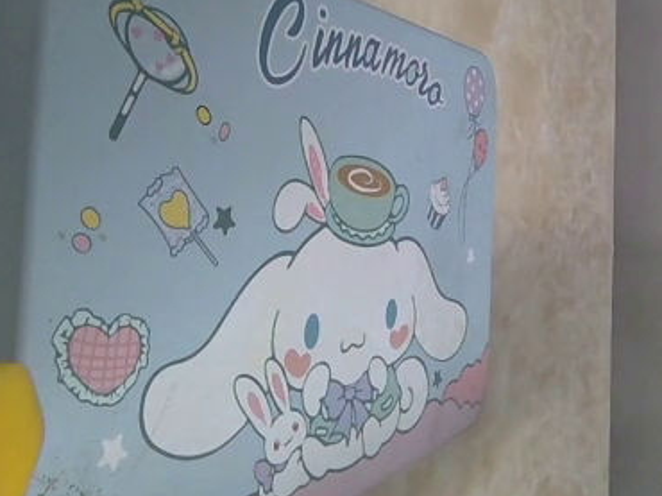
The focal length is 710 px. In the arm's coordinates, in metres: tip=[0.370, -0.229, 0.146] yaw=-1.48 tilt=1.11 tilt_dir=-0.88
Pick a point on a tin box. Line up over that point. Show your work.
Tin box: pixel (181, 249)
Where the gripper would land: (118, 354)
Error right in the picture: about 0.014 m
Error up in the picture: about 0.018 m
Picture right, in the arm's axes = (cos(yaw), sin(yaw)) = (cos(-1.48), sin(-1.48)) = (0.091, -0.996)
Picture up, in the arm's axes = (-sin(yaw), cos(yaw)) = (0.996, 0.091)
Move = error right * picture right + error up * picture up = 0.014 * (0.091, -0.996) + 0.018 * (0.996, 0.091) = (0.019, -0.012) m
New position = tip + move = (0.370, -0.229) + (0.019, -0.012) = (0.389, -0.241) m
Distance to move = sqrt(0.019^2 + (-0.012)^2) = 0.022 m
Lined up before the move (within 0.02 m)? 0.022 >= 0.02, so no
